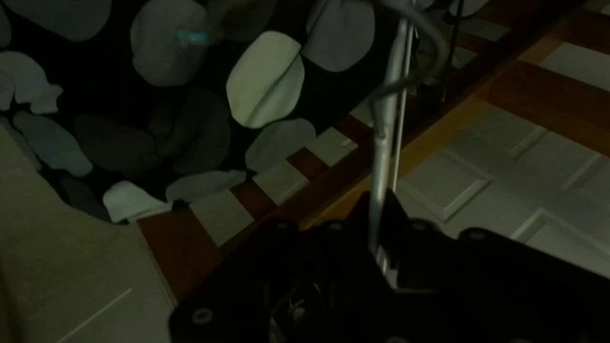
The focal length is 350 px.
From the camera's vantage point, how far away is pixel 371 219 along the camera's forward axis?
0.137 meters

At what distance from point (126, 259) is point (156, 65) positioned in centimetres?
111.0

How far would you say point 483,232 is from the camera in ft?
0.394

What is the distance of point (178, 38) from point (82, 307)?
48.33 inches

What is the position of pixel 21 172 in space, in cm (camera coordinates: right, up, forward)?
(-85.5, 0.2, 104.6)

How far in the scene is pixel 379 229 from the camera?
12.5cm

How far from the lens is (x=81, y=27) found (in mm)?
308

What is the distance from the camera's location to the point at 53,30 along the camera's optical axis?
0.302m

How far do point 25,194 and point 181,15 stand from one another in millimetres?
1042

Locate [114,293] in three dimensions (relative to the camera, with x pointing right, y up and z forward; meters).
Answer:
(-0.666, -0.417, 1.209)

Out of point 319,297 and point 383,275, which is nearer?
point 383,275

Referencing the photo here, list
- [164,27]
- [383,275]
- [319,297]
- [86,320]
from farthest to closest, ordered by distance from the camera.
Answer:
[86,320] → [164,27] → [319,297] → [383,275]

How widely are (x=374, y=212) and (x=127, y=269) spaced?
1323 mm

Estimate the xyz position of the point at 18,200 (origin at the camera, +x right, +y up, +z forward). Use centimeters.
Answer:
(-86.5, -8.3, 105.0)

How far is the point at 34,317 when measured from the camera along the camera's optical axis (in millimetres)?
1217

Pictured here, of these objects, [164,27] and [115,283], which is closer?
[164,27]

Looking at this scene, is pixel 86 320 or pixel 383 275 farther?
pixel 86 320

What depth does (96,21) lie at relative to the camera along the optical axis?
310 millimetres

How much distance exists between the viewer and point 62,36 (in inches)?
12.08

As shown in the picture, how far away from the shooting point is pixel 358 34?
45.6cm

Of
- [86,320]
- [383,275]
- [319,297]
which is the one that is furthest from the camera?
[86,320]

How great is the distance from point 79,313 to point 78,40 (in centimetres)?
121.7
